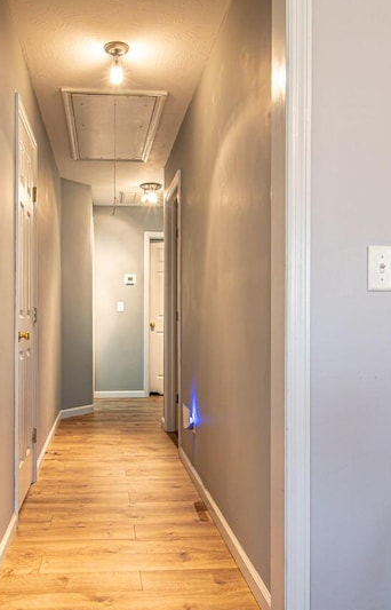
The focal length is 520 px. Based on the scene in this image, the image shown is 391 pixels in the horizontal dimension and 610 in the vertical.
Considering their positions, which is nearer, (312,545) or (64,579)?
(312,545)

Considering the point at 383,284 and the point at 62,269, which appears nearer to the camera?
the point at 383,284

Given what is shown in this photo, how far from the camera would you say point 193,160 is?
136 inches

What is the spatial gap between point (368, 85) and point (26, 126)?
2057 millimetres

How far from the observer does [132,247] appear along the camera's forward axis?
22.7 feet

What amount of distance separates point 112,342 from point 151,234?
154 centimetres

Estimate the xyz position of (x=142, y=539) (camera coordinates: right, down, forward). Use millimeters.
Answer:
(-263, 1113, 2514)

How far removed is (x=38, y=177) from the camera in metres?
3.47

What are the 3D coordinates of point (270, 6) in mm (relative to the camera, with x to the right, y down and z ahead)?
(260, -1066, 1883)

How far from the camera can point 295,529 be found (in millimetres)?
1455

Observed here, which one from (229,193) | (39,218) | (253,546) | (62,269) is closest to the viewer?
(253,546)

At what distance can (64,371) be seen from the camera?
5371mm

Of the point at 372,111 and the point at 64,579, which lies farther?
the point at 64,579

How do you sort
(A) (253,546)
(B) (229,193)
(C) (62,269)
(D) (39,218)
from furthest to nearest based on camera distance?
(C) (62,269), (D) (39,218), (B) (229,193), (A) (253,546)

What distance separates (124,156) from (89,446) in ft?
8.28

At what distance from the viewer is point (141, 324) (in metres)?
6.92

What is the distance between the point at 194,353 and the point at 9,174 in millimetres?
1650

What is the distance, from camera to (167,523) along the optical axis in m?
2.73

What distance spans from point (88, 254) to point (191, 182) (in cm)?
252

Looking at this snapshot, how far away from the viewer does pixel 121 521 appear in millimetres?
2735

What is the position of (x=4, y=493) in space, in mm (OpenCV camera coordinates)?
(-859, 840, 2280)

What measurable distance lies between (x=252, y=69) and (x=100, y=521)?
2263 mm

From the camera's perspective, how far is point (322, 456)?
1.48 metres
